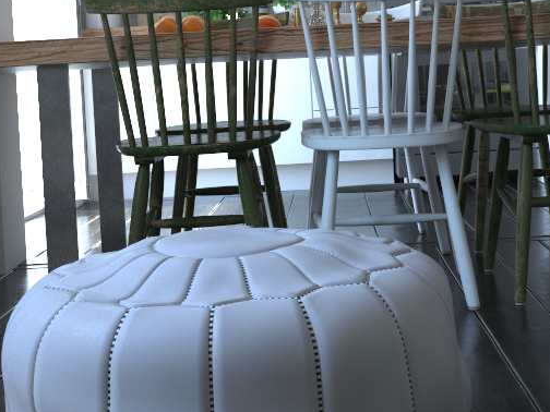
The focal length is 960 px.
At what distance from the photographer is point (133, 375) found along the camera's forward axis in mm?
1063

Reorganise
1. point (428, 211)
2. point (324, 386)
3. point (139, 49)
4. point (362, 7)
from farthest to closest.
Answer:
point (428, 211) > point (362, 7) > point (139, 49) > point (324, 386)

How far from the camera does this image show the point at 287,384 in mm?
1052

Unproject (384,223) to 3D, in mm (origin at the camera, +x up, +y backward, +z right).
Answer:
(-47, -2563, 292)

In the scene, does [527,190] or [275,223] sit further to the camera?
[275,223]

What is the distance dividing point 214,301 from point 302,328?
107mm

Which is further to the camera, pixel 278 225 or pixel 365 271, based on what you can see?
pixel 278 225

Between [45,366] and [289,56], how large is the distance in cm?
163

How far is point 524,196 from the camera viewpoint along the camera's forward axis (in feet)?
7.86

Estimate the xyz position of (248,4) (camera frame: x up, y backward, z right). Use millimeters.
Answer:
(483, -2281, -65)

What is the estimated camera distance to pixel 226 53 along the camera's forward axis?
2363 millimetres

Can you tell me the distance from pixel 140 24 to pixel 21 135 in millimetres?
8337

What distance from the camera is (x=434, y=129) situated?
2419 millimetres

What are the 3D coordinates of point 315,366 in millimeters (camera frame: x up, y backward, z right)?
(-171, -1061, 45)

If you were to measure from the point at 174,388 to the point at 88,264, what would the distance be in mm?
346

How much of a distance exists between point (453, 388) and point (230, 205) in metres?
3.41

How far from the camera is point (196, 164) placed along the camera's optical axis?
339 centimetres

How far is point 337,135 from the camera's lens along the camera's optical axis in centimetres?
238

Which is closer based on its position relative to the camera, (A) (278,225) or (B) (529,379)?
(B) (529,379)

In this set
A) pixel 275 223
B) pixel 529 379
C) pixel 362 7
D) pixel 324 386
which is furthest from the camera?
pixel 275 223

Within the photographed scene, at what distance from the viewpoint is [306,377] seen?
1056 millimetres

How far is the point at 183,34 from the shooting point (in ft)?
7.75

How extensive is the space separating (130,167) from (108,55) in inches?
101
